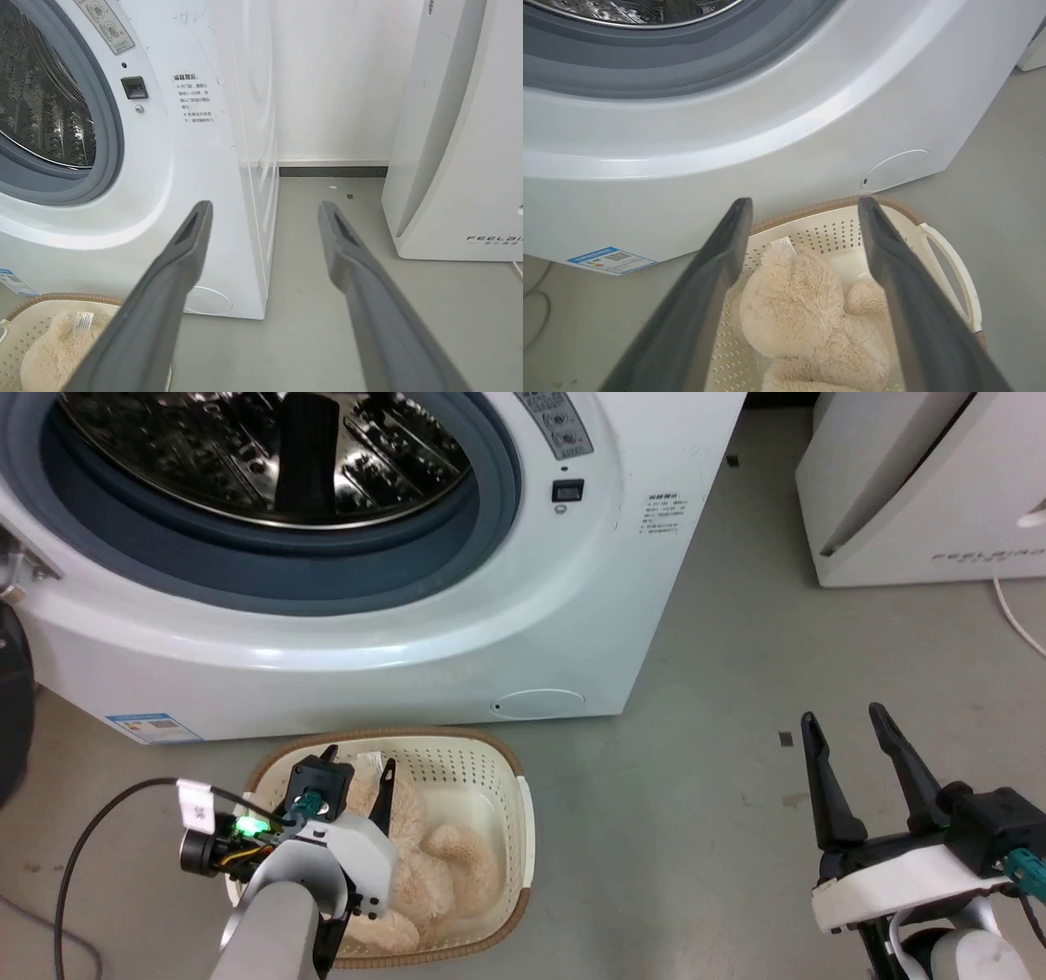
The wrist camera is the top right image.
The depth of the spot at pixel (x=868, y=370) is 0.284 m.
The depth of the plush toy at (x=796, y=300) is 0.306 m.
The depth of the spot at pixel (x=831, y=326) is 0.307 m.
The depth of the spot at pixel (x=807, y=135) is 0.275 m.
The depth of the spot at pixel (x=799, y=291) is 0.308 m.
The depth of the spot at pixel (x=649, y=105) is 0.232 m.
